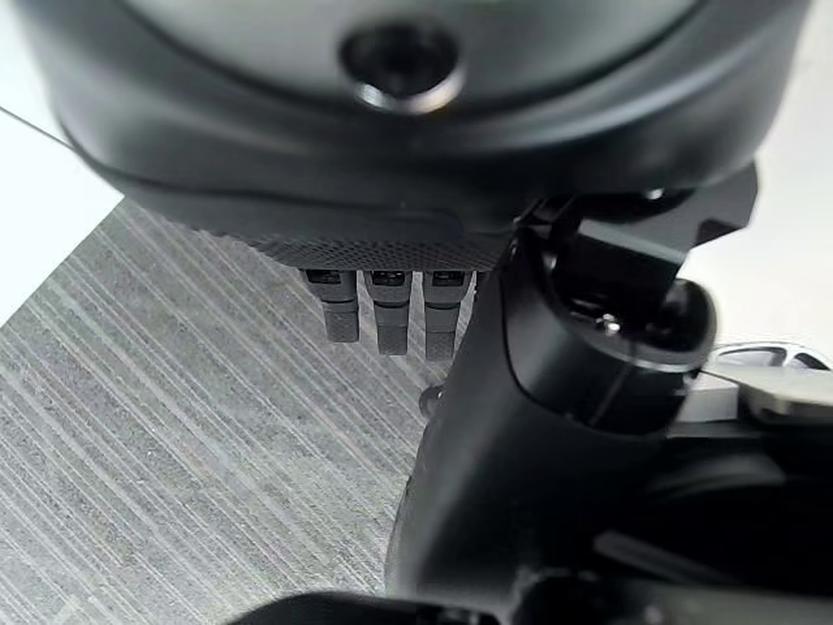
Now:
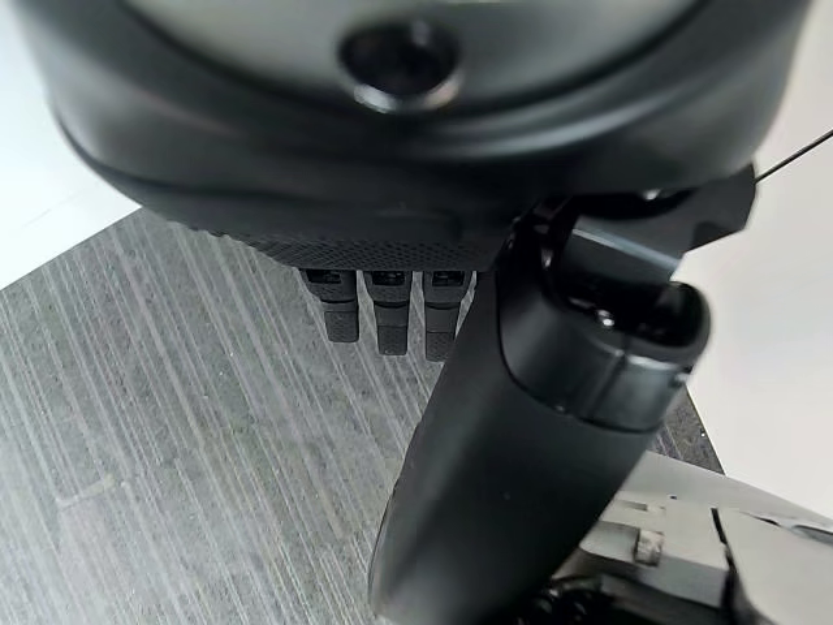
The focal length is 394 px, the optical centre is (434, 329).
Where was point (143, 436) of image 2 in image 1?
[93, 544]
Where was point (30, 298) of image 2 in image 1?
out of view
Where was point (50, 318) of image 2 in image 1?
out of view
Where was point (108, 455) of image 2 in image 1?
[64, 576]
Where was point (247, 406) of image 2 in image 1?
[188, 474]
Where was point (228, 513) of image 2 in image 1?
[208, 585]
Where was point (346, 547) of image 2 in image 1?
[337, 569]
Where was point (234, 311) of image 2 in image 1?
[141, 386]
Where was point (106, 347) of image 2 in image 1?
[20, 469]
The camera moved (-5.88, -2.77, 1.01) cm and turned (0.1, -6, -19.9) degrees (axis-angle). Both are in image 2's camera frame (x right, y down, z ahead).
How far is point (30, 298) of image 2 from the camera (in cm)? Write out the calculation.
Same point in image 1: out of view, so can't triangulate
Depth by eye ≈ 61.0 cm
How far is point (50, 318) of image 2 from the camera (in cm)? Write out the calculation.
Same point in image 1: out of view, so can't triangulate
Depth by eye ≈ 60.5 cm
